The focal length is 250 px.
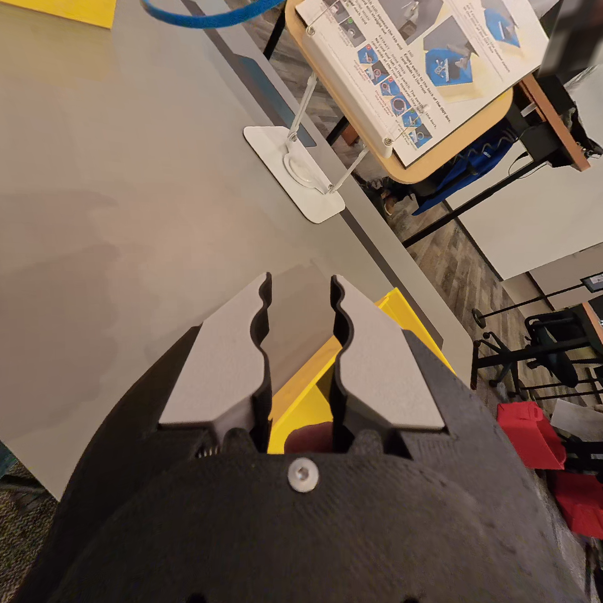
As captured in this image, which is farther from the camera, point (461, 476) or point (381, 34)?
point (381, 34)

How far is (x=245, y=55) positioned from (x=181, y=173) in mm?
481

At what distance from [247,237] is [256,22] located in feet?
11.11

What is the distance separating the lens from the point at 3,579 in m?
0.53

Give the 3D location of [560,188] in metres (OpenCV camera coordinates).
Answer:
(3.380, -1.476, 3.306)

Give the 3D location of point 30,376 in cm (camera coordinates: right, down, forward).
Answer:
(-20.3, 5.7, 19.0)

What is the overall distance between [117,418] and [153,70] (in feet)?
1.80

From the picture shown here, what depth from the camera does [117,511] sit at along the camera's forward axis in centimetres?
4.5

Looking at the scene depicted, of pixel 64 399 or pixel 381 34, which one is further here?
pixel 381 34

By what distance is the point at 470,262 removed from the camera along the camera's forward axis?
3.68 meters

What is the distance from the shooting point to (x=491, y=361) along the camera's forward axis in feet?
7.22

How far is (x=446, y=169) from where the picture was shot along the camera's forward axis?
5.915ft

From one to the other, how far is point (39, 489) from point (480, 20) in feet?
4.17

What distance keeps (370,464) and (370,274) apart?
517 mm

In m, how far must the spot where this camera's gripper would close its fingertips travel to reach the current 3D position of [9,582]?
0.94

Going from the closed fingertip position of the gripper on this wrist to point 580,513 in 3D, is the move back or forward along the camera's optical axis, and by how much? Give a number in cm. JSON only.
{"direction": "forward", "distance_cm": 193.9}

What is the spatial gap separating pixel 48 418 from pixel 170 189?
272mm

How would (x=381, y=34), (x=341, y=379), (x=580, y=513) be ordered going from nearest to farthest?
(x=341, y=379) → (x=381, y=34) → (x=580, y=513)

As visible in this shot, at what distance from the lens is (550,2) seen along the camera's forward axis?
7.665 ft

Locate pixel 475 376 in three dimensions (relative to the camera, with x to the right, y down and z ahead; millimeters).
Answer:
(1512, 653, 2205)

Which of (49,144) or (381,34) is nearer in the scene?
(49,144)

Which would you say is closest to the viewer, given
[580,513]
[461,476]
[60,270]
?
[461,476]

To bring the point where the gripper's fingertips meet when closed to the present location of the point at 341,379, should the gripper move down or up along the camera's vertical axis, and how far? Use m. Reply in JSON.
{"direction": "down", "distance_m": 0.037}

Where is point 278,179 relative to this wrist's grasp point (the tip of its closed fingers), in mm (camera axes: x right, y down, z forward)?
(-45, -215, 323)

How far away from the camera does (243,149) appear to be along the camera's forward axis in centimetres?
45.4

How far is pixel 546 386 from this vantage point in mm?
2658

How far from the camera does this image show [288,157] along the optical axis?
51.7cm
